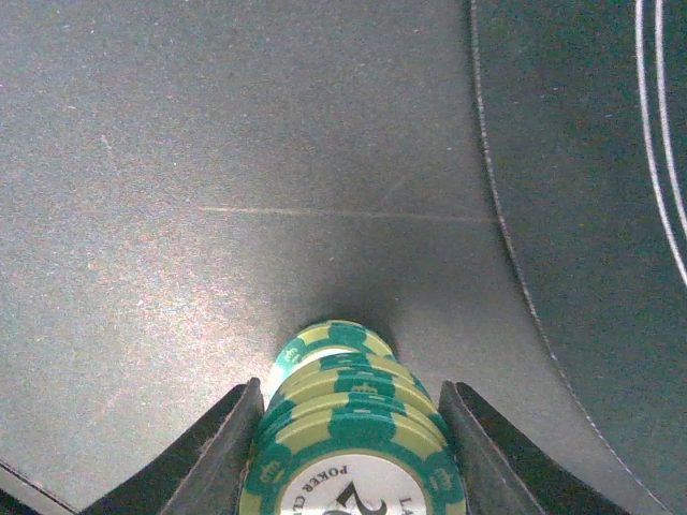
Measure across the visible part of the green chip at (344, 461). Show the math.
Real size ≈ 3.5 cm
Edge pixels: (252, 461), (453, 461)
Apparent size = 453 − 252 = 201 px
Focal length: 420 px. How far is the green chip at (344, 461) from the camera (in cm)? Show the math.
Distance from the camera = focal length × real size / apparent size = 420 × 3.5 / 201 = 7.3 cm
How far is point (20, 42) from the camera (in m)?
0.117
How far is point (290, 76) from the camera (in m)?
0.118
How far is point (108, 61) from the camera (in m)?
0.118
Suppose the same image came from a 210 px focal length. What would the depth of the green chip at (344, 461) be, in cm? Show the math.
Distance from the camera = focal length × real size / apparent size = 210 × 3.5 / 201 = 3.7 cm
